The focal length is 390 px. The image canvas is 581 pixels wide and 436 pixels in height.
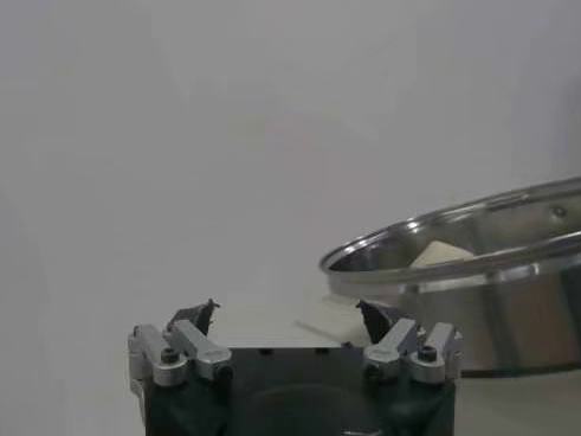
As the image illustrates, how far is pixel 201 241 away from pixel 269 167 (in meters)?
0.161

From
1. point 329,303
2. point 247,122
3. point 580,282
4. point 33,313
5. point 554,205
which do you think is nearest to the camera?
point 580,282

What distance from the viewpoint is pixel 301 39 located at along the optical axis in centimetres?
66.5

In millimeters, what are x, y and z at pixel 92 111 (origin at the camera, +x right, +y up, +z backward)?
(-288, 154, -549)

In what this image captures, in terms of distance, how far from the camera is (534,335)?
220 mm

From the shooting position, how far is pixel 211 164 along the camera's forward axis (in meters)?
0.604

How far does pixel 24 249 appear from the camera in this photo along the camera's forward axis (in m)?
0.515

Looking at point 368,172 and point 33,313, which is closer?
point 33,313

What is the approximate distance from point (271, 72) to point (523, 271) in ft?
1.729

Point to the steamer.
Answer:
(503,261)

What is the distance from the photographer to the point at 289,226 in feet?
2.109

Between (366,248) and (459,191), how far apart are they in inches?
16.04

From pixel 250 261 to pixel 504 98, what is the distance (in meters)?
0.621

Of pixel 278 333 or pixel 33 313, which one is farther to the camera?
pixel 278 333

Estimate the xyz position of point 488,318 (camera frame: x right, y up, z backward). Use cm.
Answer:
(11.2, -5.7, -22.7)

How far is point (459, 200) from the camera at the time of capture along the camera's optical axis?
0.758 m

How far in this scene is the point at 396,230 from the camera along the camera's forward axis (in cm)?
46.1

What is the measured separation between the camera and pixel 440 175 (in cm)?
74.7
